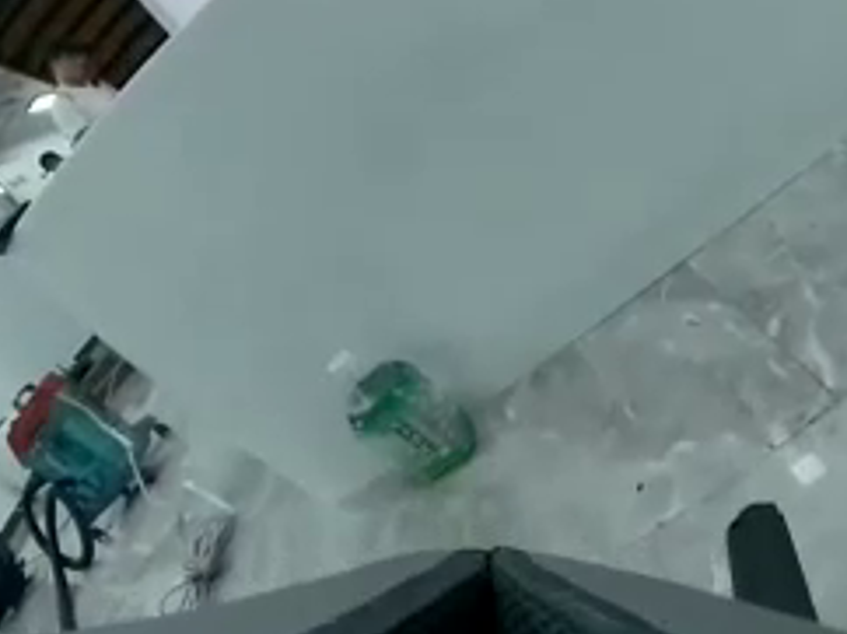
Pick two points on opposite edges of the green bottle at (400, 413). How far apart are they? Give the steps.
Actual size ≈ 16.2 cm
Endpoints: (361, 380), (460, 464)
Size in the image = sqrt((460 - 361)^2 + (464 - 380)^2) = 130 px
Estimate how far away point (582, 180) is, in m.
0.58
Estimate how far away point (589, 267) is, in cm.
64.0
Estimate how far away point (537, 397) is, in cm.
65.8
